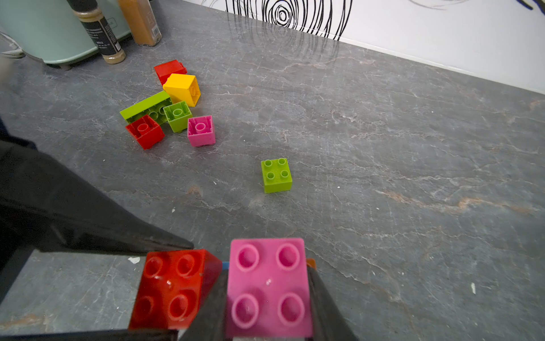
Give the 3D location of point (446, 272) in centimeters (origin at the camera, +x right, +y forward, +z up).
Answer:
(17.3, 18.4, -9.2)

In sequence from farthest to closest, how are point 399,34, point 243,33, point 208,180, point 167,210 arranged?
point 243,33 > point 399,34 > point 208,180 > point 167,210

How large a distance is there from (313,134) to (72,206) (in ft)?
0.839

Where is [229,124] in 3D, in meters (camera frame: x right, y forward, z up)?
(-0.056, 0.286, 0.063)

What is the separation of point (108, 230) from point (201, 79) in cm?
32.2

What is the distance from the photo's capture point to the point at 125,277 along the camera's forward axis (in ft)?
0.584

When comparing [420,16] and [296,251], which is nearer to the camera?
[296,251]

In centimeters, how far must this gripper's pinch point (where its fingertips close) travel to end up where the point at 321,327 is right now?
4.1

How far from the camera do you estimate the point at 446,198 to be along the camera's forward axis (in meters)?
0.225

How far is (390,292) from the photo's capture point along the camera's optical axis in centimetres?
17.5

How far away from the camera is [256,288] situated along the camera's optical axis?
2.88 inches

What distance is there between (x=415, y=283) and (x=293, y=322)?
0.183m

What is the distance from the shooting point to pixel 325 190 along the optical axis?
23.0 centimetres

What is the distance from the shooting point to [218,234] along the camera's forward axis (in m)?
0.200

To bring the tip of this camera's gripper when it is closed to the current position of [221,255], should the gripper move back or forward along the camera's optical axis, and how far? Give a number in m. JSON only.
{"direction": "forward", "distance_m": 0.094}

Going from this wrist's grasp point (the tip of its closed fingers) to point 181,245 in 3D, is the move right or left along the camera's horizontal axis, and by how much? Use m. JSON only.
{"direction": "left", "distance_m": 0.048}

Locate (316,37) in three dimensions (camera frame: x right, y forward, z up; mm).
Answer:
(115, 437, 283)

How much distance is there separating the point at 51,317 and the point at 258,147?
247 mm

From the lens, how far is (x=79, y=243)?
10.1 cm

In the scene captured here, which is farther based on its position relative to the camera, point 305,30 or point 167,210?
point 305,30

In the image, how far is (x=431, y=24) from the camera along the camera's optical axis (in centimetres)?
34.7

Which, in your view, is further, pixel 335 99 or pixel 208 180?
pixel 335 99

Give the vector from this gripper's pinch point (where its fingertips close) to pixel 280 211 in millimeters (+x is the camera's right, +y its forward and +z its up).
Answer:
(15, 120, 7)

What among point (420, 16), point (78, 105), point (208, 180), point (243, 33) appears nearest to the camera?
point (208, 180)

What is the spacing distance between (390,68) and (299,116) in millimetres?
233

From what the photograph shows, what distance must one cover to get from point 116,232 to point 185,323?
49 mm

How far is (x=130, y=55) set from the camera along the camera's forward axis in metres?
0.385
